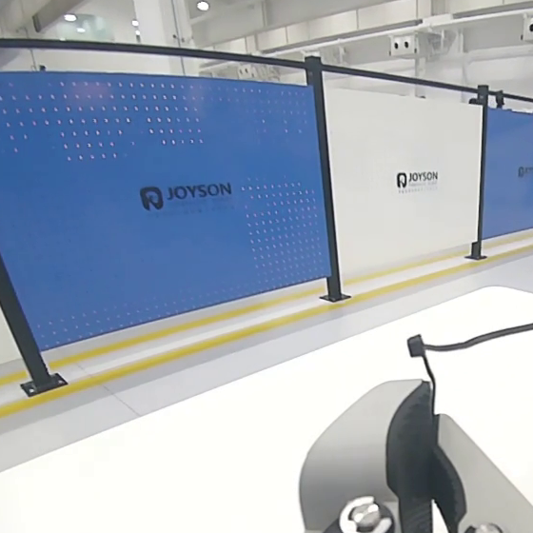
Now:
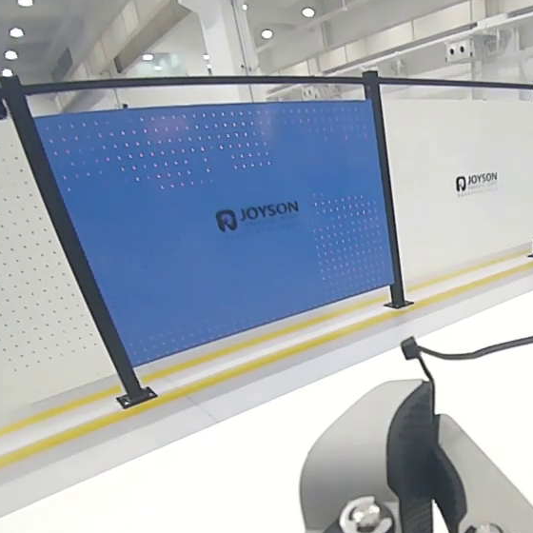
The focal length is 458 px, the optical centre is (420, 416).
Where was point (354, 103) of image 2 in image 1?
[294, 87]
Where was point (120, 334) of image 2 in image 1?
[26, 315]
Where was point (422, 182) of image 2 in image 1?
[362, 175]
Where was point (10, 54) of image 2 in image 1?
out of view
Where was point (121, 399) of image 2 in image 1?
[26, 386]
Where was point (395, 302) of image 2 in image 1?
[331, 295]
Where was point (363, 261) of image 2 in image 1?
[299, 251]
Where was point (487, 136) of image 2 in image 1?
[429, 135]
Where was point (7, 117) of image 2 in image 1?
out of view
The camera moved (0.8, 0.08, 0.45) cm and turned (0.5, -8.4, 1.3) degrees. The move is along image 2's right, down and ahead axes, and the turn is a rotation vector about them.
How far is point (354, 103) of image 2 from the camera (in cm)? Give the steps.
In image 1: (294, 87)
Lens distortion: too large to triangulate
Estimated depth: about 201.7 cm
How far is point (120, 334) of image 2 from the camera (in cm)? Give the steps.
In image 1: (26, 315)
Lens distortion: too large to triangulate
Estimated depth: about 170.8 cm
